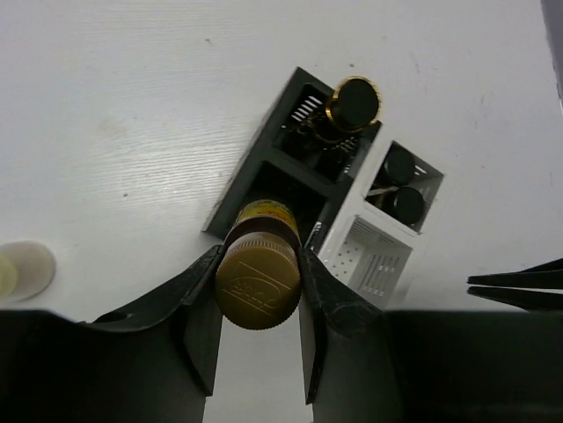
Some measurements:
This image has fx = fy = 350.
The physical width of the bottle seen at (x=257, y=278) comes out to 2.6 centimeters.
